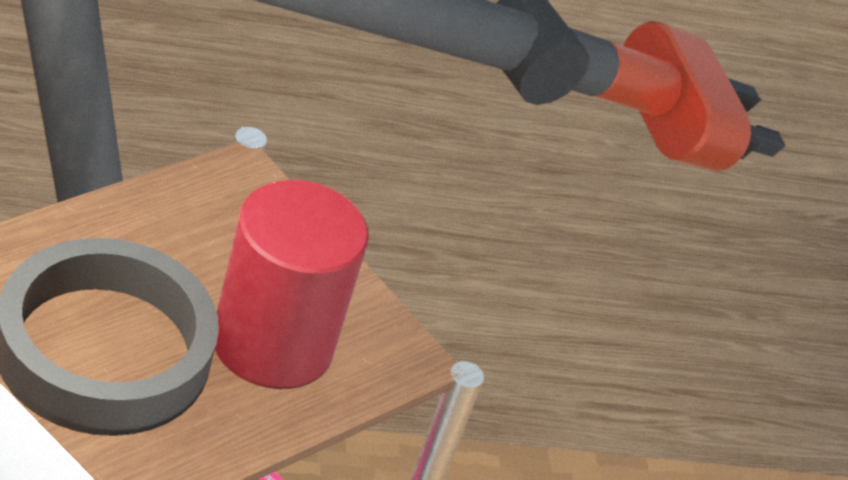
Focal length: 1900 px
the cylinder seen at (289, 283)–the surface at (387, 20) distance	0.45 m
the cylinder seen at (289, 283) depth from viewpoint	0.81 m
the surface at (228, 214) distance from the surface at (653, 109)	0.59 m
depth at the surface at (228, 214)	0.93 m
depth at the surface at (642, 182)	3.01 m
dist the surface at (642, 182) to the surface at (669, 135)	1.57 m
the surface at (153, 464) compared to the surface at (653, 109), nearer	the surface at (153, 464)
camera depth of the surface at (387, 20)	1.23 m
